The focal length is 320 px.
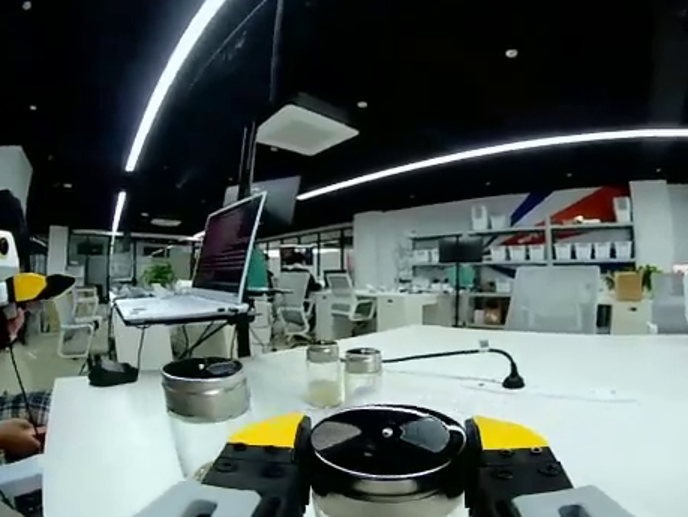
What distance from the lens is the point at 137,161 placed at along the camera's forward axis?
3.776 m

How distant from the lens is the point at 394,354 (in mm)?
728

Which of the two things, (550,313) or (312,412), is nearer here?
(312,412)

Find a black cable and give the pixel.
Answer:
(514, 381)

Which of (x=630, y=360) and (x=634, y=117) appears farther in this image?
(x=634, y=117)

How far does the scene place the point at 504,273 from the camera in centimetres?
479.1

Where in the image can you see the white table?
(663, 442)

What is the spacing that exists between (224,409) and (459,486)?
5.27 inches

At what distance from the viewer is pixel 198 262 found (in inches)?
33.69

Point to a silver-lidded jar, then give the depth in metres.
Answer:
[207,400], 0.152 metres

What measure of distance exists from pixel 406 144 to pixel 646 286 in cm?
337.7

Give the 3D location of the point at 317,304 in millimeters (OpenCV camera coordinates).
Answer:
(-382, 641, 4364)

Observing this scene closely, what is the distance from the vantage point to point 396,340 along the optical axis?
2.947ft

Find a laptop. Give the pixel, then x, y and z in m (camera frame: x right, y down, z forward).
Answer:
(221,270), at (-0.293, 0.025, 0.710)

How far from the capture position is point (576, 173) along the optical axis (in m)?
3.977

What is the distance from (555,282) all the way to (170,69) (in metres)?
3.010

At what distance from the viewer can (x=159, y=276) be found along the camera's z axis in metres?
2.744

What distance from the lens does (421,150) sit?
4.167m

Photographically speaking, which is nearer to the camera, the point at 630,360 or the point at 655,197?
the point at 630,360

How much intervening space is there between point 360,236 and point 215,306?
5.149m

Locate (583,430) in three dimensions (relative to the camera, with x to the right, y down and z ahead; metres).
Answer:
(0.261, 0.194, 0.237)
